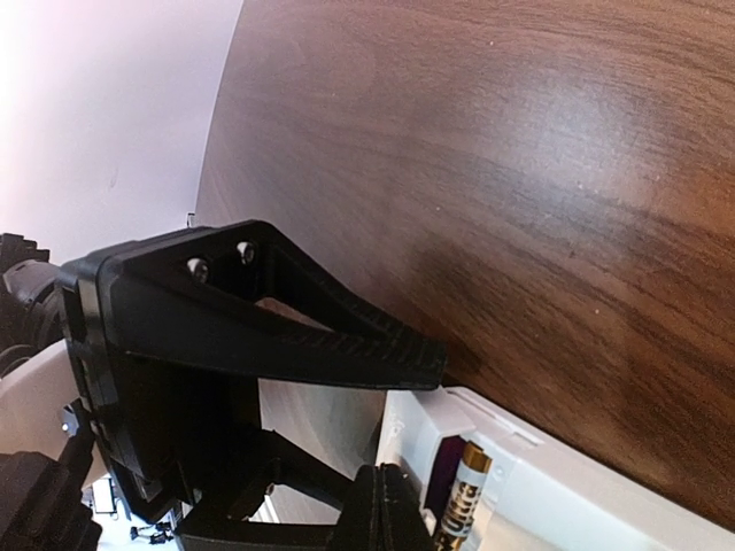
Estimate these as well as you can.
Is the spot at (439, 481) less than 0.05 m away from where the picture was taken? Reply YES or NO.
NO

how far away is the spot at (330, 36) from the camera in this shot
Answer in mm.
About 179 mm.

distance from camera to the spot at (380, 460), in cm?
Depth: 10.3 cm.

